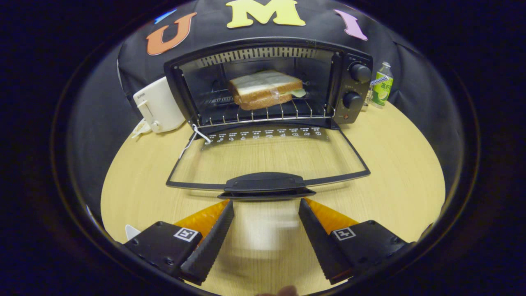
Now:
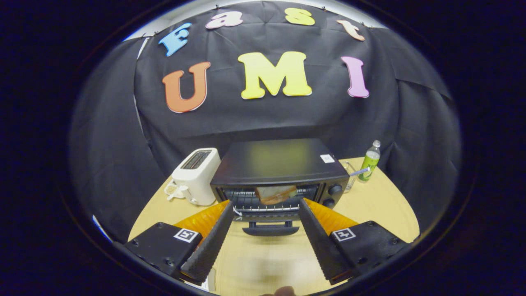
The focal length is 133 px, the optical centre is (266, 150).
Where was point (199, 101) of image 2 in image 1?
[179, 39]
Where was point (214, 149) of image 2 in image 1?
hidden
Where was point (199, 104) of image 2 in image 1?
[179, 41]
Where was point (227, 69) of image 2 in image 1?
[213, 11]
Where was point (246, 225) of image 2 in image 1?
[219, 152]
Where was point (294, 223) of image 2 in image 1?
[301, 145]
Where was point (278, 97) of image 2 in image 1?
[268, 23]
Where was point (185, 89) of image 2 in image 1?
[166, 35]
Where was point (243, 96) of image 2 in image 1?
[228, 25]
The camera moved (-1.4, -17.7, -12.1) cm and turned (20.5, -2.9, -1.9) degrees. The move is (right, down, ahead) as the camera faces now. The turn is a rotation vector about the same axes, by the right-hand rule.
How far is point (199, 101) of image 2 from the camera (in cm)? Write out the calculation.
In image 1: (179, 39)
Lens distortion: too large to triangulate
Estimated depth ≈ 55.8 cm
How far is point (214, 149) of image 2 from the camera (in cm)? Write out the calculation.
In image 1: hidden, so can't triangulate
Estimated depth ≈ 50.0 cm
